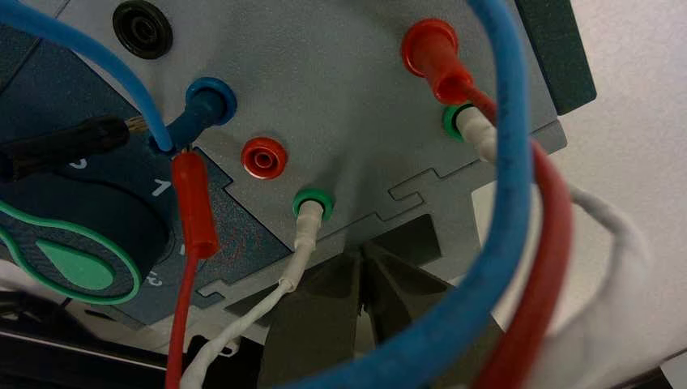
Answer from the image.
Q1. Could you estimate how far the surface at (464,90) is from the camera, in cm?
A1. Somewhere near 6 cm.

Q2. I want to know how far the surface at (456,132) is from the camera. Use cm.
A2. Somewhere near 10 cm.

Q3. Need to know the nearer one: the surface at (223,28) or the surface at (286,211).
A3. The surface at (223,28) is nearer the lens.

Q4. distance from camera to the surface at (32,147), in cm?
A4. Looks like 7 cm.

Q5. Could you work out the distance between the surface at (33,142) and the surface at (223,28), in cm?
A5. Roughly 5 cm.

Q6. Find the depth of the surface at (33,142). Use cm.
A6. Somewhere near 7 cm.

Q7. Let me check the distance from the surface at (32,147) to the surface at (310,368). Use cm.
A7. Approximately 7 cm.

